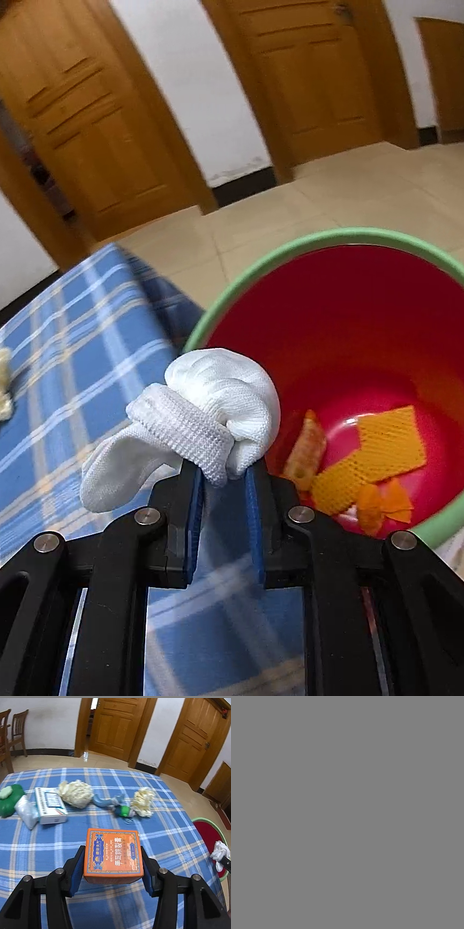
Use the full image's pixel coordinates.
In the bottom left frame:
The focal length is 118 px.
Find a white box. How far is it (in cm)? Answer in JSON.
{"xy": [51, 806], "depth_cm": 18.3}
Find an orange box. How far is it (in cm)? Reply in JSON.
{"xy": [113, 856], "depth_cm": 8.8}
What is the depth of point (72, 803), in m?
0.21
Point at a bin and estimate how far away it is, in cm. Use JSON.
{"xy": [208, 833], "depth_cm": 35.3}
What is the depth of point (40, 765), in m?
1.33
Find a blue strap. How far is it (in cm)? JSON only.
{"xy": [107, 801], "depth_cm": 22.5}
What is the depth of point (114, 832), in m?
0.10
